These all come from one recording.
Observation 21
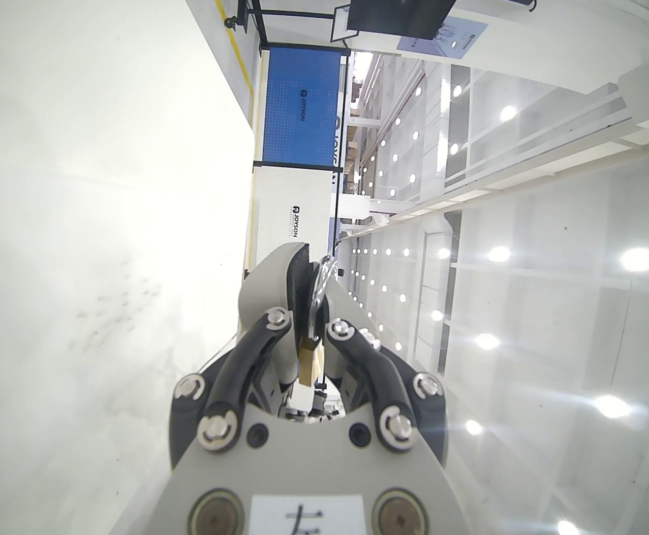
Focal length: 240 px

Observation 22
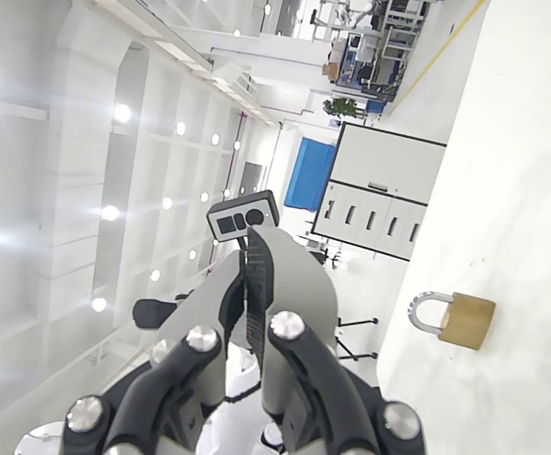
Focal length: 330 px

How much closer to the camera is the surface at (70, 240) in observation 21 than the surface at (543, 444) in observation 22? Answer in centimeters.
4.4 cm
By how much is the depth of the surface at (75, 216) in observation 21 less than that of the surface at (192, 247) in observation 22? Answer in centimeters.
798.6 cm
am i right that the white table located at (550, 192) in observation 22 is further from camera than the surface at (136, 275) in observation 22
no
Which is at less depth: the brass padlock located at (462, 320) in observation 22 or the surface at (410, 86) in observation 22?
the brass padlock located at (462, 320) in observation 22
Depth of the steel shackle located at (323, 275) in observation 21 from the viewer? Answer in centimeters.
11.3 cm
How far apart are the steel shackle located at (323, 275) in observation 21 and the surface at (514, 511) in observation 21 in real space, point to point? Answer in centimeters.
580.3 cm
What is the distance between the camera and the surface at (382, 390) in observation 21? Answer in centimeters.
7.0 cm
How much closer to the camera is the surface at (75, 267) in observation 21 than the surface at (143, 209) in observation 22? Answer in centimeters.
551.7 cm
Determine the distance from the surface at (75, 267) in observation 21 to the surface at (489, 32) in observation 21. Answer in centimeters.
387.0 cm
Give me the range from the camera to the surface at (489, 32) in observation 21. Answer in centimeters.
238.3 cm
